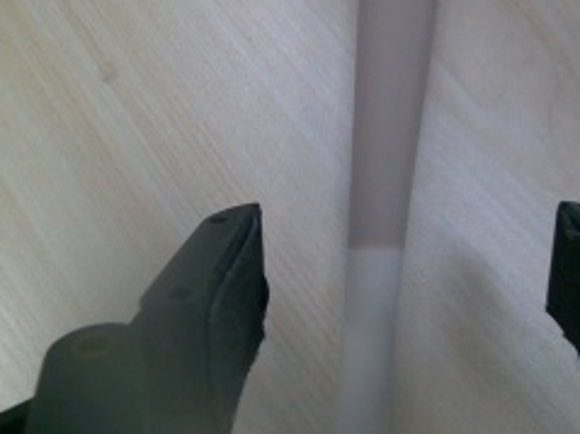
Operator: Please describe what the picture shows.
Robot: The picture shows two black gripper fingers on either side of a long, narrow strip, greyish-brown at the top and paler at the bottom, against a light surface with a wood-grain pattern.
Operator: What's the depth of the spot at pixel (173, 277) in this frame (cm)?
Robot: About 7.8 centimetres.
Operator: Which has more distance from the camera: the spot at pixel (319, 170) or the spot at pixel (205, 432)?
Robot: The spot at pixel (319, 170).
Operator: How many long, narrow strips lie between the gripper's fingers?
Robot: There is one long, narrow strip between the fingers.
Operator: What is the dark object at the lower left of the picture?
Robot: It is a black finger of the gripper.
Operator: The point at (389, 161) is less than 5.8 centimetres from camera, true?
Robot: No.
